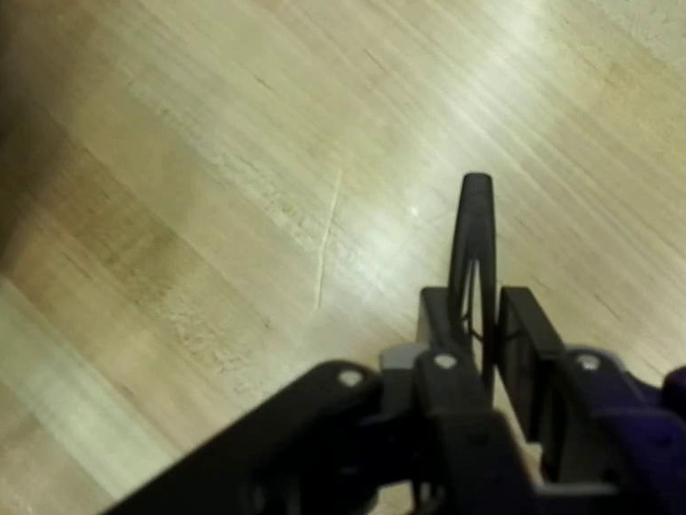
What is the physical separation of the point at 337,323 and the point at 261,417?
117 millimetres

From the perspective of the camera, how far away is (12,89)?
24.7 centimetres

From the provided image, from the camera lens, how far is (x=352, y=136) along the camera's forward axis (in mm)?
232

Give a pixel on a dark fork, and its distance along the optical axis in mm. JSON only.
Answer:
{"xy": [477, 223], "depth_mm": 175}

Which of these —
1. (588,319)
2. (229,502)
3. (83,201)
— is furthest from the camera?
(83,201)

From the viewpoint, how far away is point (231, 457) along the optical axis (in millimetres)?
97

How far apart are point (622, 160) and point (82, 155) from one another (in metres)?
0.19

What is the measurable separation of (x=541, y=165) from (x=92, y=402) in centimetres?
17.5

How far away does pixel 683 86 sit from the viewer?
0.733 ft

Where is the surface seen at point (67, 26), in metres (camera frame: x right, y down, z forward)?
(-0.102, -0.086, 0.248)

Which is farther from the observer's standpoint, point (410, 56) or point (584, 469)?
point (410, 56)

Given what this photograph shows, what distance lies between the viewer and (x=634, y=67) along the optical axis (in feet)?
0.74

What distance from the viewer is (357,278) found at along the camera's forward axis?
225 millimetres

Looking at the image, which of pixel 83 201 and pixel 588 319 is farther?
pixel 83 201

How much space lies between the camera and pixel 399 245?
8.86 inches

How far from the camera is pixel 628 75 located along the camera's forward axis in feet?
0.74

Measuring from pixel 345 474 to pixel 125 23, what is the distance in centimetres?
19.6

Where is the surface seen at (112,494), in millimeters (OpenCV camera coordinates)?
(-78, 80, 224)
